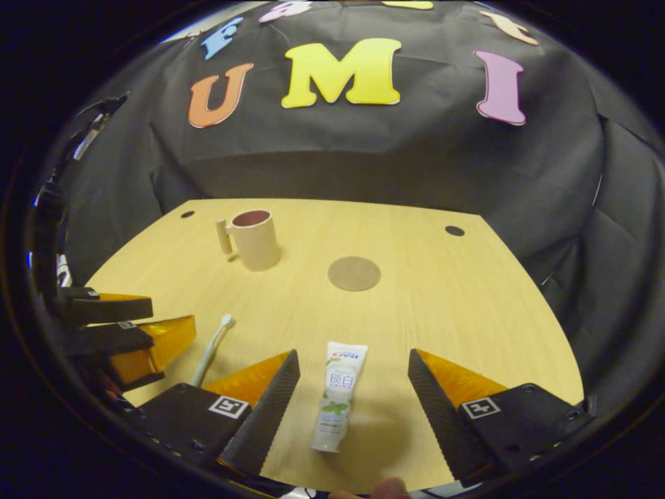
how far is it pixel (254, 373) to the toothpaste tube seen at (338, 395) 10.5 cm.
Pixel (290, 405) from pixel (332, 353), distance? 8.5 cm.
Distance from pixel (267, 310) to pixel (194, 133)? 79.2 cm.
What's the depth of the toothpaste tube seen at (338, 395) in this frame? 16.6 cm.
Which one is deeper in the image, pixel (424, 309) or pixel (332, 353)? Pixel (424, 309).
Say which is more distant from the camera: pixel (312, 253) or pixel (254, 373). Pixel (312, 253).
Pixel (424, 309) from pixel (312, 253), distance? 22.5 cm.
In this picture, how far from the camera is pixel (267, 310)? 29.3 cm.
